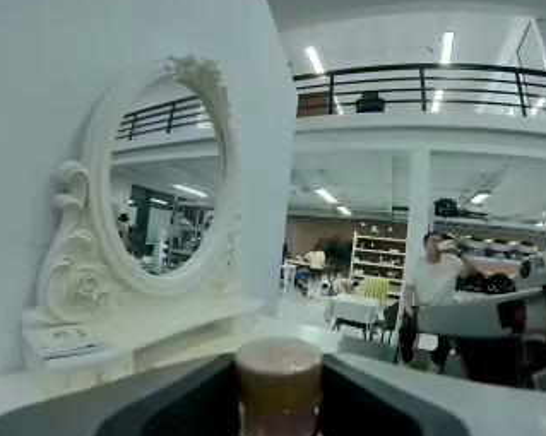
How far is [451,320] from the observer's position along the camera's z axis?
17.5 centimetres

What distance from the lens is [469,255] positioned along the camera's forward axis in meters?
2.544

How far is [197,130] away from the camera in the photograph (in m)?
0.788

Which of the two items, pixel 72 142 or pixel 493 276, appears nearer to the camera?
pixel 72 142

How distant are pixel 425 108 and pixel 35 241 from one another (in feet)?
12.565

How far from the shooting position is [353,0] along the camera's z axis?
326.8 centimetres

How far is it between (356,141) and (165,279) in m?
3.055

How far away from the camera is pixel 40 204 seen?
38.8 cm

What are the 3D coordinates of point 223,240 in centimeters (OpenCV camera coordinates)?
(-17.2, 7.7, 88.4)

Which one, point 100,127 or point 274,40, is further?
point 274,40

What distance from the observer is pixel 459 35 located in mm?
3412

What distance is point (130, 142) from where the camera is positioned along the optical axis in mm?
572

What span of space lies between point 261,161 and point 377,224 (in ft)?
17.131

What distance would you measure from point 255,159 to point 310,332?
0.738 metres

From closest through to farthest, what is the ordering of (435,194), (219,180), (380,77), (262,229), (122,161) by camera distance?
(122,161) < (219,180) < (262,229) < (380,77) < (435,194)

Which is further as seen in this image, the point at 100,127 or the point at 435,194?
the point at 435,194

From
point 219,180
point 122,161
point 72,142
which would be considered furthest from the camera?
point 219,180

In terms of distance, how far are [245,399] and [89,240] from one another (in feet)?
1.712

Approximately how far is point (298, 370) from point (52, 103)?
599 mm

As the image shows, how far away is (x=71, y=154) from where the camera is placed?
433 millimetres

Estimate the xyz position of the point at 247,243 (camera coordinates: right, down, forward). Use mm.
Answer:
(-106, 107, 1060)

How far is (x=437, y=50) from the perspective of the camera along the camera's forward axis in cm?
385.2

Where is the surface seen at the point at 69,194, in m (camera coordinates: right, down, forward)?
(-0.394, -0.049, 0.424)
